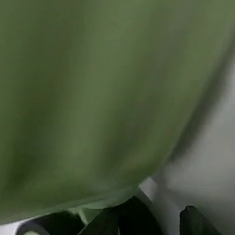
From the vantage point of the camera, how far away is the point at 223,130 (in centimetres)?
13.4

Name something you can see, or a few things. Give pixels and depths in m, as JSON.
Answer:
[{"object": "shell", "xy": [36, 52], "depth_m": 0.100}]

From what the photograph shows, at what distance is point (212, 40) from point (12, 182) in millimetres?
79

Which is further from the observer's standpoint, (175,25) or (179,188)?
(179,188)

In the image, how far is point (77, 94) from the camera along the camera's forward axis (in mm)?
111

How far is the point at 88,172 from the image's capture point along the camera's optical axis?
0.410 ft

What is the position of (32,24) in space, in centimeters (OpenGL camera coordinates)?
(-2.1, 2.3, -9.6)

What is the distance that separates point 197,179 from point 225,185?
0.045ft

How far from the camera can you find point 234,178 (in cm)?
13.0

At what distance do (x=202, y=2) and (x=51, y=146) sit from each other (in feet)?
0.21

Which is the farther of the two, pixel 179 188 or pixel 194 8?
pixel 179 188

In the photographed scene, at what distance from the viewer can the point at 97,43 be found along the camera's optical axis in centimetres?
10.7

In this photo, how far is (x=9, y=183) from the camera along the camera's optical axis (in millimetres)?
113

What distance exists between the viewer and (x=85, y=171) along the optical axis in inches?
4.88

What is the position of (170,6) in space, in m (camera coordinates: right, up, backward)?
(0.016, 0.033, -0.111)

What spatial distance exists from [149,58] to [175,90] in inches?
0.73

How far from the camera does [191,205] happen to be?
0.487 feet

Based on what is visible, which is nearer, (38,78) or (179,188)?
(38,78)
